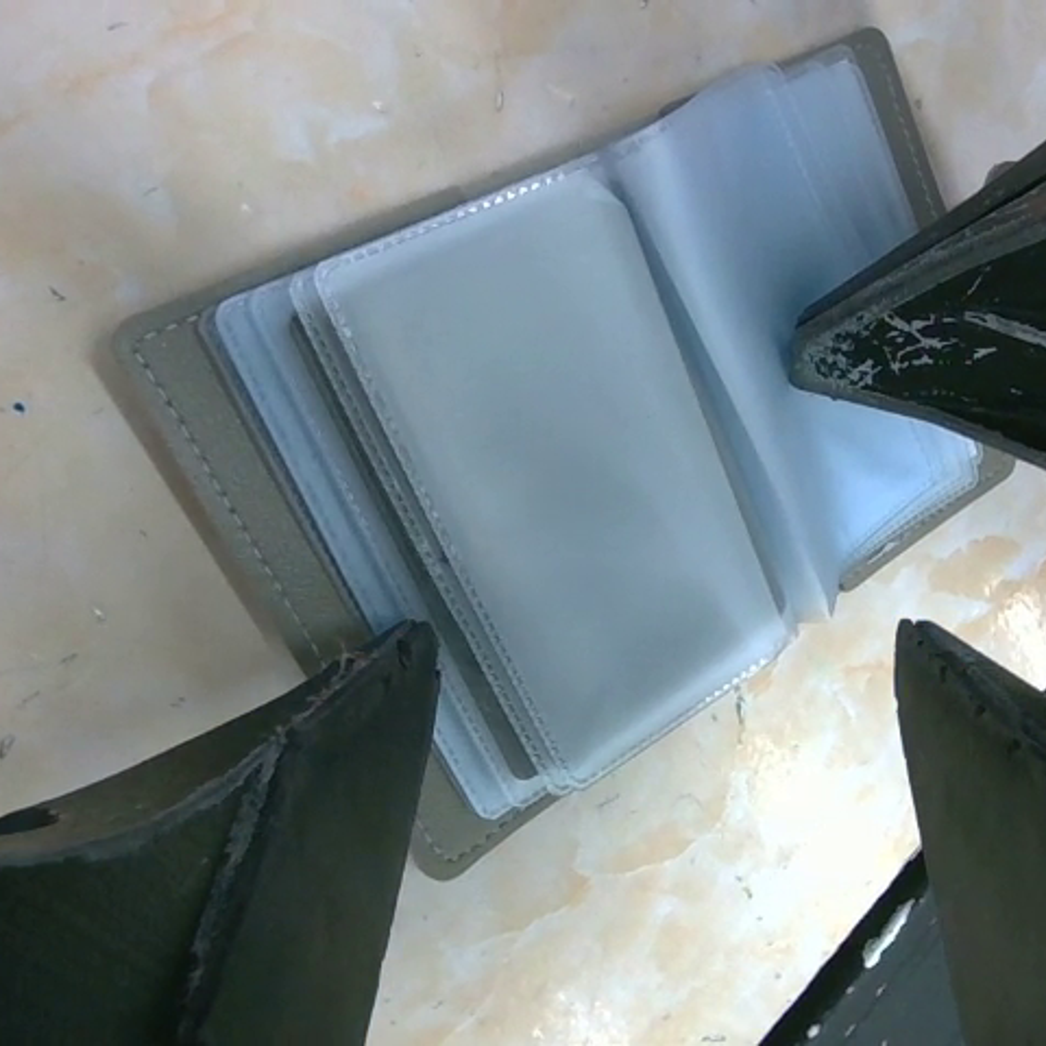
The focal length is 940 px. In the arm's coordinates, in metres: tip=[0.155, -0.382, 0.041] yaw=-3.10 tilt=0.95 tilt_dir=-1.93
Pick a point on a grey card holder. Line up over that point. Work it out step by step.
Grey card holder: pixel (502, 447)
Where the gripper would land: (614, 631)
Gap right in the picture ≈ -0.021 m
Gap up in the picture ≈ 0.032 m
Picture right, in the arm's axes = (cos(yaw), sin(yaw)) = (cos(-3.10), sin(-3.10)) = (-0.999, -0.042)
Picture up, in the arm's axes = (-sin(yaw), cos(yaw)) = (0.042, -0.999)
Move = gap right × picture right + gap up × picture up = -0.021 × (-0.999, -0.042) + 0.032 × (0.042, -0.999) = (0.022, -0.031) m
New position = tip + move = (0.155, -0.382) + (0.022, -0.031) = (0.177, -0.413) m
Distance to move = √(0.022² + (-0.031)²) = 0.038 m
Lined up before the move (within 0.02 m)? 0.038 ≥ 0.02, so no
